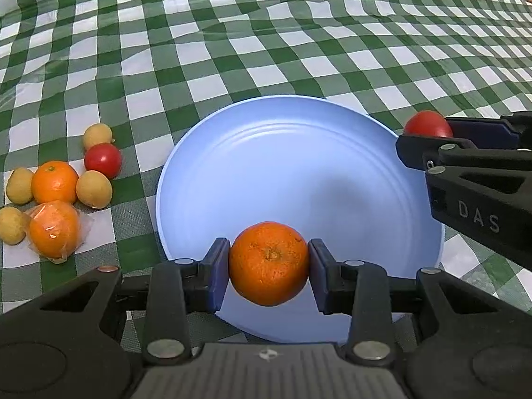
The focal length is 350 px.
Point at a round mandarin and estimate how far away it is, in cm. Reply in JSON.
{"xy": [269, 263], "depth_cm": 13.2}
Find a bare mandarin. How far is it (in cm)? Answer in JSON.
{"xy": [55, 182], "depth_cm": 21.3}
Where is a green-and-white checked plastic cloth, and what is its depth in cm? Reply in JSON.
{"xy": [281, 13], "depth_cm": 41.3}
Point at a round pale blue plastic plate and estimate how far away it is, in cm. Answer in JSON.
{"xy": [281, 159], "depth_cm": 27.1}
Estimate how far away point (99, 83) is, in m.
0.307
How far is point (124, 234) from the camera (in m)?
0.220
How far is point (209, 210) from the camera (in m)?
0.235
